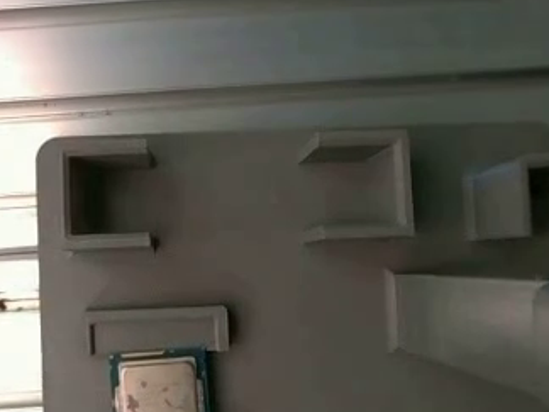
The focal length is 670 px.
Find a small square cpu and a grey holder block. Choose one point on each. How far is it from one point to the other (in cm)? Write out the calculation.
Small square cpu: pixel (161, 385), depth ≈ 25.9 cm
Grey holder block: pixel (149, 328), depth ≈ 26.4 cm
Difference across the image ≈ 2.2 cm
Depth difference = 26.4 - 25.9 = 0.5 cm
Total distance = √(difference across the image² + depth difference²) = √(2.2² + 0.5²) = 2.3 cm
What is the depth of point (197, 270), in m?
0.274
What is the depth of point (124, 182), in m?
0.275
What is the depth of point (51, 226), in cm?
27.4
